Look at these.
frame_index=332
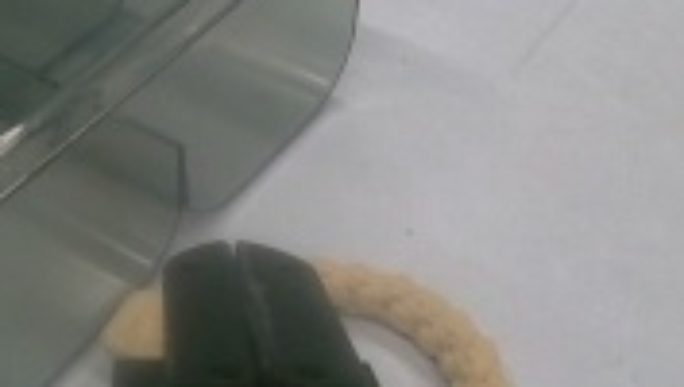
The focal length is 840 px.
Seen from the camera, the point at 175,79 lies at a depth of 13.1 centimeters.
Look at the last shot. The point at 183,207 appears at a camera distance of 15.6 centimeters.
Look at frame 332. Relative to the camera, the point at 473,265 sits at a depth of 15.9 centimeters.
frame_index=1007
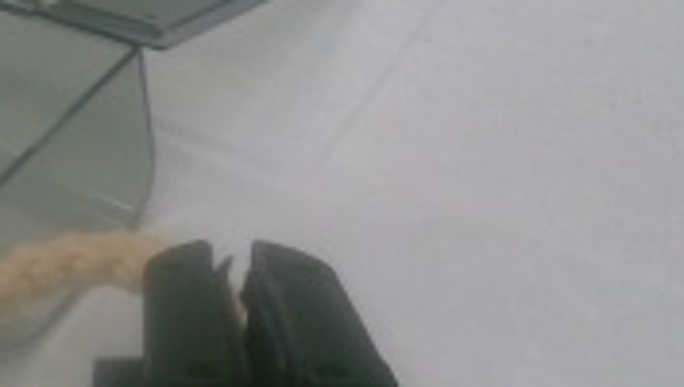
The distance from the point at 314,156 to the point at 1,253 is 8.8 centimeters.
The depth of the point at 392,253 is 19.3 centimeters.
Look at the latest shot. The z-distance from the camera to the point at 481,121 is 22.6 centimeters.
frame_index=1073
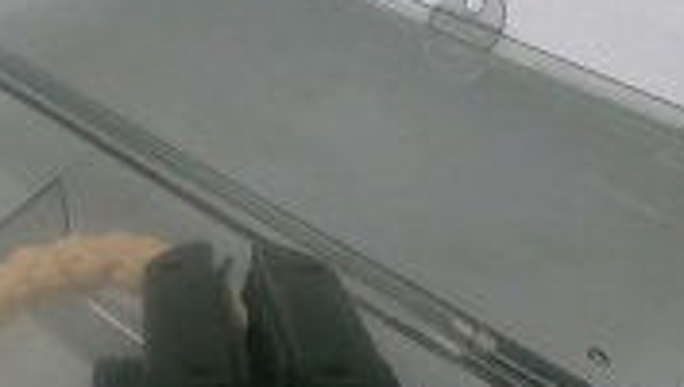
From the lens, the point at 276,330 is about 8.7 centimeters away.
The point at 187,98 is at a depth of 22.8 centimeters.
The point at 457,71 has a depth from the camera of 24.4 centimeters.
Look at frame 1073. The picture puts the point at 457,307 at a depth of 18.4 centimeters.
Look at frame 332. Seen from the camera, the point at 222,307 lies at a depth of 9.1 centimeters.
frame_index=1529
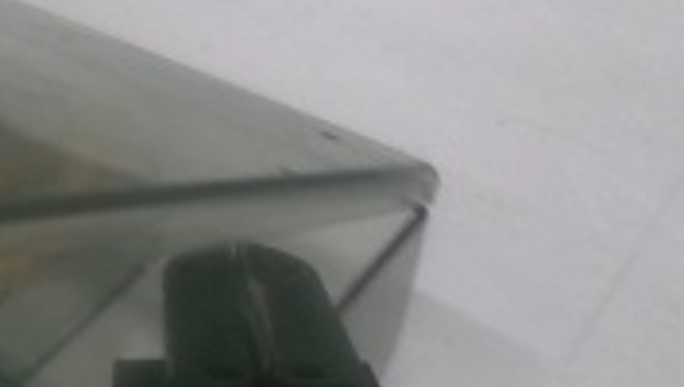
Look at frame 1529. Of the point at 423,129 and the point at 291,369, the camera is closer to the point at 291,369.
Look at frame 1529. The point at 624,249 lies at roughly 20.7 centimeters from the camera.
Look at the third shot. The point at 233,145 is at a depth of 21.7 centimeters.
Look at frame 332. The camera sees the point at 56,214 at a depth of 11.9 centimeters.
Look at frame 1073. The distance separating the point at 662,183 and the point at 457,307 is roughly 6.8 centimeters.
